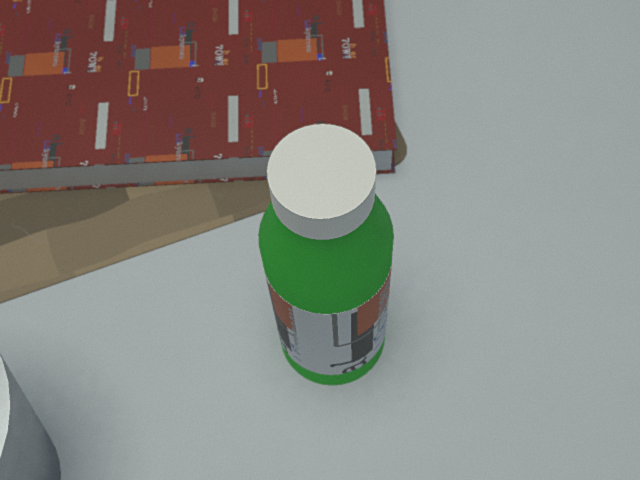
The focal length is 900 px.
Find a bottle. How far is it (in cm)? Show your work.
Position in the image: (327, 254)
Edges: (264, 268), (393, 240)
Apparent size = √((393 − 264)² + (268 − 240)²) = 132 px
Real size ≈ 4.1 cm
Distance = focal length × real size / apparent size = 900 × 4.1 / 132 = 28.0 cm
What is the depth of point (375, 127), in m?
0.387
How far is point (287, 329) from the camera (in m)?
0.319
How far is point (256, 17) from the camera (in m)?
0.415
